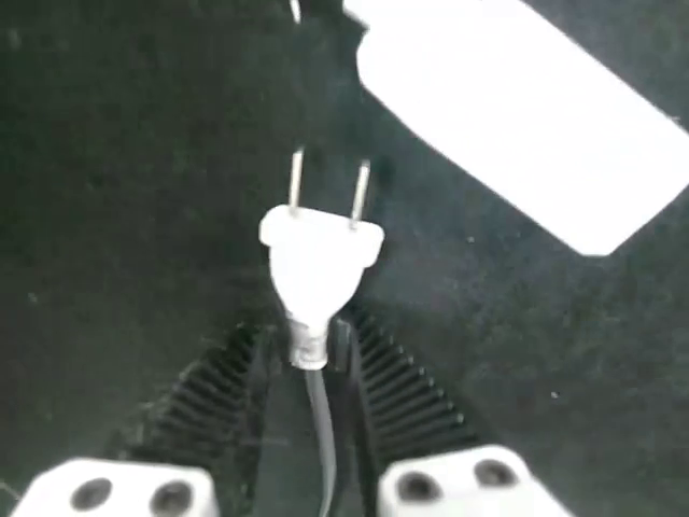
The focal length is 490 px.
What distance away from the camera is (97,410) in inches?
5.32

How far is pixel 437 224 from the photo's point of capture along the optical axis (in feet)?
0.345

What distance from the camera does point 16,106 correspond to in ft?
0.319

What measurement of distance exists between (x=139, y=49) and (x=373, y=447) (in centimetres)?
8.4

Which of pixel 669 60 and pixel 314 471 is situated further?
pixel 314 471

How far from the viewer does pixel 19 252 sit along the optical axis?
113 millimetres

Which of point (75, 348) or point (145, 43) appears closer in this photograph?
point (145, 43)

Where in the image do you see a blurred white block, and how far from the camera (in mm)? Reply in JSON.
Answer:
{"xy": [517, 108], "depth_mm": 94}

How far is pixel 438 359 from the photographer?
12.2cm

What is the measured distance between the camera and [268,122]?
0.096 m

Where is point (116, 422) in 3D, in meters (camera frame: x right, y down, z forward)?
(-0.062, 0.048, 0.137)

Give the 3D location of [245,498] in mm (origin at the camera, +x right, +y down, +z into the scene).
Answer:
(-17, 46, 93)

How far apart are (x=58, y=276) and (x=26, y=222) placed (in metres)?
0.014

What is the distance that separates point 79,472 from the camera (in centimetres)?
7.5

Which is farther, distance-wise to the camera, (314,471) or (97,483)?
(314,471)

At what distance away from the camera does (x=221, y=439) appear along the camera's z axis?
0.086 m

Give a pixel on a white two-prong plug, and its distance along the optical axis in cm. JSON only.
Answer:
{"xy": [320, 253], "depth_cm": 10.3}

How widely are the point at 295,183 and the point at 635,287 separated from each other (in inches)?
3.14

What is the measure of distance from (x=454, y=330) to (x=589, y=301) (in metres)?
0.031
